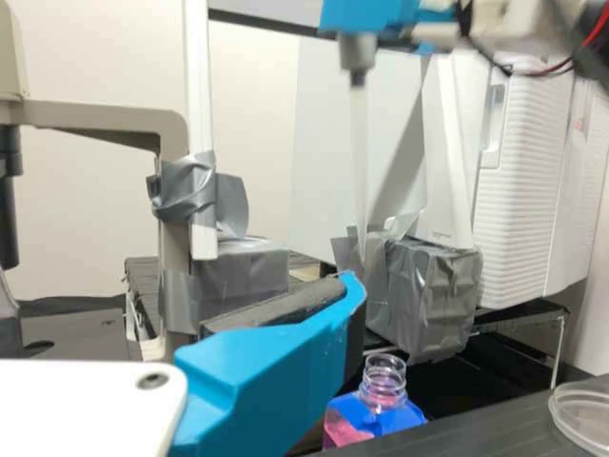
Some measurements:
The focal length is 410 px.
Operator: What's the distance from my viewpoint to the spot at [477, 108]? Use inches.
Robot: 18.7 in
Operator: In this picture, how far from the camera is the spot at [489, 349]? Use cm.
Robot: 74.6 cm
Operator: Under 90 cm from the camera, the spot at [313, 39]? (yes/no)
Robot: yes
